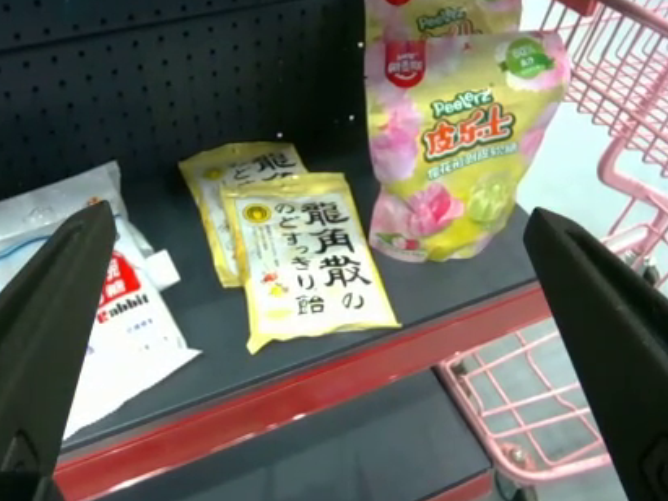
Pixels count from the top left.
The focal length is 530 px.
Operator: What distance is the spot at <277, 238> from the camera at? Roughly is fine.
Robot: The camera is 50 centimeters from the spot at <277, 238>.
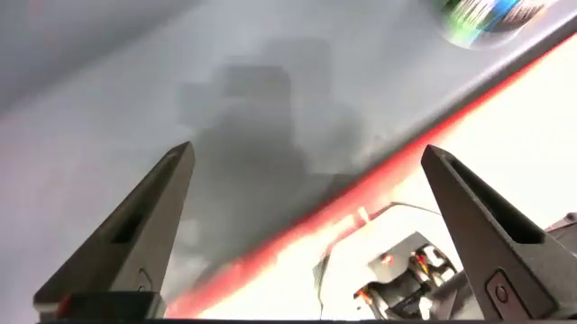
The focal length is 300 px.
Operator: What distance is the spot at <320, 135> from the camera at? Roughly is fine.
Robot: The camera is 17 centimeters from the spot at <320, 135>.
